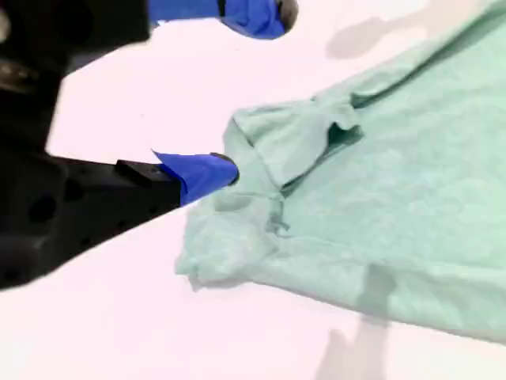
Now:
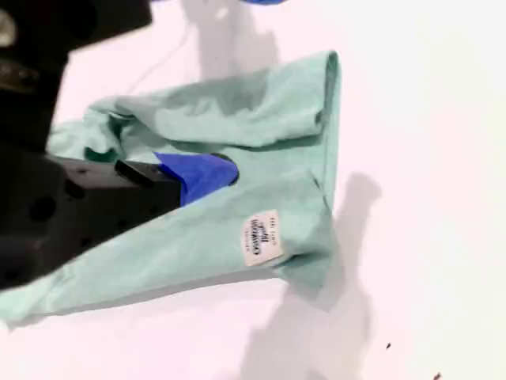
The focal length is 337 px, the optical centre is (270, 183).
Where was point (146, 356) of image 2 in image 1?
[398, 325]
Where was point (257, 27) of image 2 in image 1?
out of view
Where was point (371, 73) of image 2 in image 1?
out of view
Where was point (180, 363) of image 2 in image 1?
[467, 348]
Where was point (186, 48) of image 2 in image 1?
out of view
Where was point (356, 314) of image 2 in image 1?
out of view
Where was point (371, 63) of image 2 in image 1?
out of view
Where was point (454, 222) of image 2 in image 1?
out of view
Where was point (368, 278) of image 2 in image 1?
out of view
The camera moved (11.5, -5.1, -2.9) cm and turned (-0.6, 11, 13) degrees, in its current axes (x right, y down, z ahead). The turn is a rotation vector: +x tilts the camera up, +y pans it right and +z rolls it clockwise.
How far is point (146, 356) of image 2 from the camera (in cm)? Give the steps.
Match in image 1: (398, 325)
Lens distortion: too large to triangulate
Depth ≈ 20.4 cm
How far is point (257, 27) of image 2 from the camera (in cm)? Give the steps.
Match in image 1: out of view, so can't triangulate
Depth ≈ 19.0 cm
